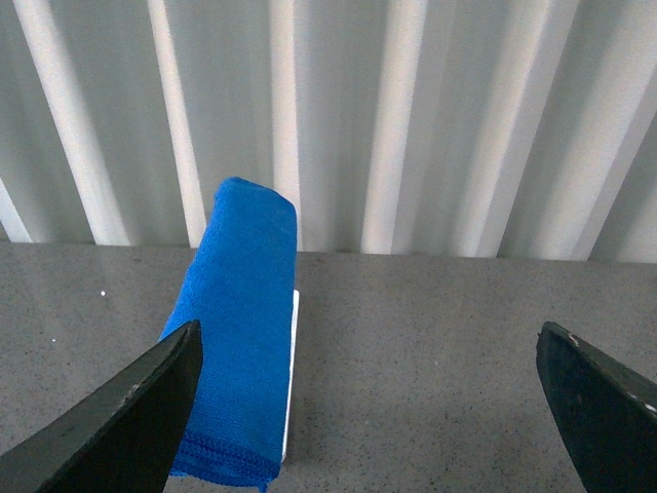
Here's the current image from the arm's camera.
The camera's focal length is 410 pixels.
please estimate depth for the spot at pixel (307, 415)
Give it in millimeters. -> 414 millimeters.
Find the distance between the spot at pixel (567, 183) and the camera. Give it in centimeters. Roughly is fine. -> 63 centimeters.
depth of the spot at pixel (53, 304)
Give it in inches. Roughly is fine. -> 21 inches.
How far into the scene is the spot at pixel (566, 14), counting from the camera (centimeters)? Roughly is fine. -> 49 centimeters.
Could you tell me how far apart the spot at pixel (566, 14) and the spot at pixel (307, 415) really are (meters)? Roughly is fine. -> 0.55 meters.
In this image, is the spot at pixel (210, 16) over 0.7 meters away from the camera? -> No.
